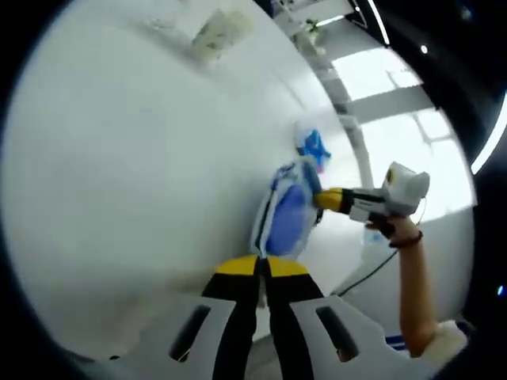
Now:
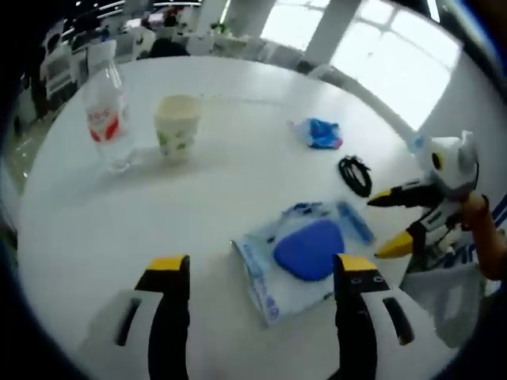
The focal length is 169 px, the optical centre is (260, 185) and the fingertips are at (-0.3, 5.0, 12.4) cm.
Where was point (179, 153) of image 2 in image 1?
[204, 51]
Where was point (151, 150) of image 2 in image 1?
[186, 35]
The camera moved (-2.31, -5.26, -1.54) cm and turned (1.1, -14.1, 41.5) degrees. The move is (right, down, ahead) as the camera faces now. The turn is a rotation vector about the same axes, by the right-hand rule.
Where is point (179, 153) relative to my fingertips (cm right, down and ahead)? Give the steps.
Match in image 1: (204, 51)
Lens distortion: too large to triangulate
Depth by eye ≈ 20.8 cm
Right of the camera ≈ -11.0 cm
Down from the camera ≈ -4.3 cm
From the fingertips = (right, down, depth) - fingertips = (-11.0, -4.3, 20.8) - (-0.3, 5.0, 12.4) = (-10.7, -9.3, 8.4) cm
Between the fingers? no
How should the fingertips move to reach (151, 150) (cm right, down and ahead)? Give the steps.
Match in image 1: (186, 35)
Lens distortion: too large to triangulate
Depth by eye ≈ 22.0 cm
Right of the camera ≈ -17.0 cm
Down from the camera ≈ -5.6 cm
From the fingertips = (right, down, depth) - fingertips = (-17.0, -5.6, 22.0) - (-0.3, 5.0, 12.4) = (-16.7, -10.6, 9.6) cm
Between the fingers? no
